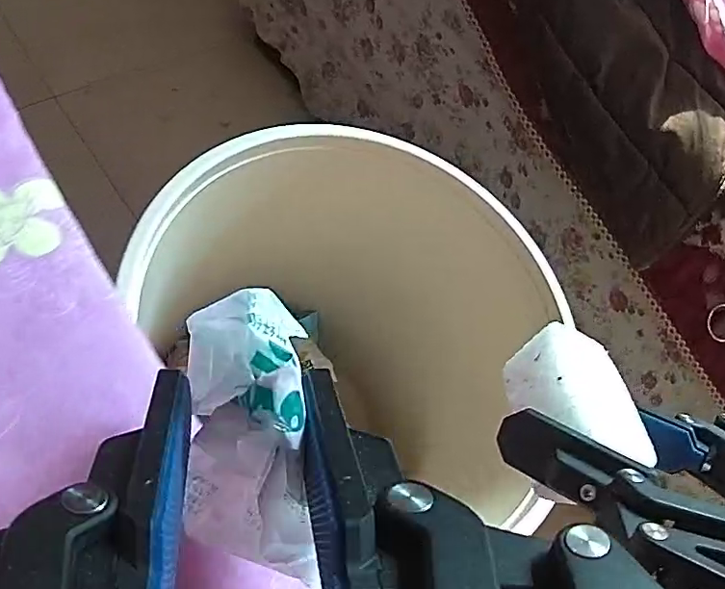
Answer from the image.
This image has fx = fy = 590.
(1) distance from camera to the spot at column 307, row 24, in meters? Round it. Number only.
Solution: 0.78
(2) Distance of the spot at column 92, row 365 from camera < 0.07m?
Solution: no
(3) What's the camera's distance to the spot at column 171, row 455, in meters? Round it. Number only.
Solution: 0.09
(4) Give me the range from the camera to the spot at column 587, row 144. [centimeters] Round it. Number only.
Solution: 49
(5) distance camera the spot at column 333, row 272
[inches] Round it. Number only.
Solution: 18
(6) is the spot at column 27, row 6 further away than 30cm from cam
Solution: yes
